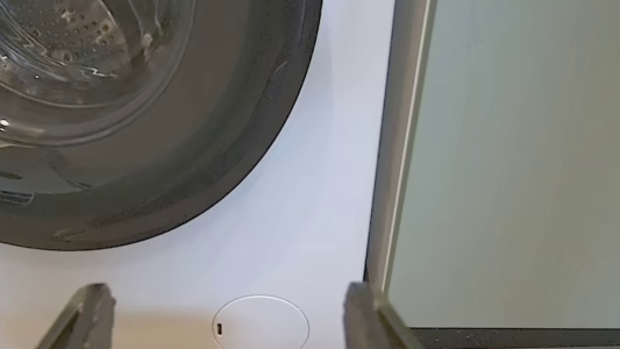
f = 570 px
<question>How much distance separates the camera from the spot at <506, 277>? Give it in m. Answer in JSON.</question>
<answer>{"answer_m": 0.662}</answer>
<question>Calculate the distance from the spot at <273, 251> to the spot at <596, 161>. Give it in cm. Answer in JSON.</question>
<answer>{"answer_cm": 32.5}</answer>
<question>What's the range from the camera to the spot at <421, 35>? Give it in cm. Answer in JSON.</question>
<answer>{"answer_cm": 51.6}</answer>
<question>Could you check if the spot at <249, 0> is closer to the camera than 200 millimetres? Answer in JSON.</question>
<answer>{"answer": false}</answer>
